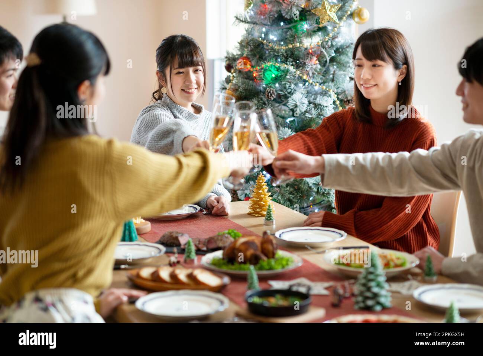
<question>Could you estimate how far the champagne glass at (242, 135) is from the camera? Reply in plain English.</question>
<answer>The champagne glass at (242, 135) sits 2.37 meters from the camera.</answer>
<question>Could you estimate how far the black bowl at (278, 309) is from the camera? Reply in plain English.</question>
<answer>From the viewpoint of this photo, the black bowl at (278, 309) is 1.93 meters away.</answer>
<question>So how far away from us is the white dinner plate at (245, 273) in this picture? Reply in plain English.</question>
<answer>The estimated depth of the white dinner plate at (245, 273) from the camera is 2.21 meters.</answer>
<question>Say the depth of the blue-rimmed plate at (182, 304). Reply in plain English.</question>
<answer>The blue-rimmed plate at (182, 304) has a depth from the camera of 2.02 meters.</answer>
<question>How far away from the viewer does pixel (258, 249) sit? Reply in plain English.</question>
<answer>The distance between the lens and pixel (258, 249) is 2.28 meters.</answer>
